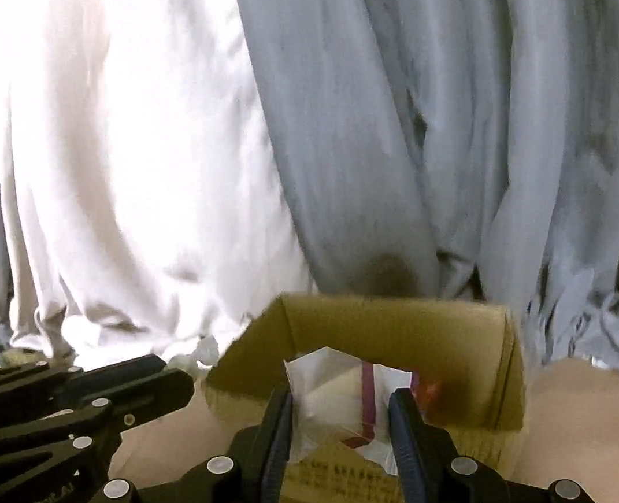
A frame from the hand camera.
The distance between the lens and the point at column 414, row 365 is 33.1 cm.
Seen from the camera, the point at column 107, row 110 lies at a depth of 39.9 cm.
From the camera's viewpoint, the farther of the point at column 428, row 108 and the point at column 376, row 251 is the point at column 376, row 251.
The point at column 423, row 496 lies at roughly 5.9 cm from the camera.
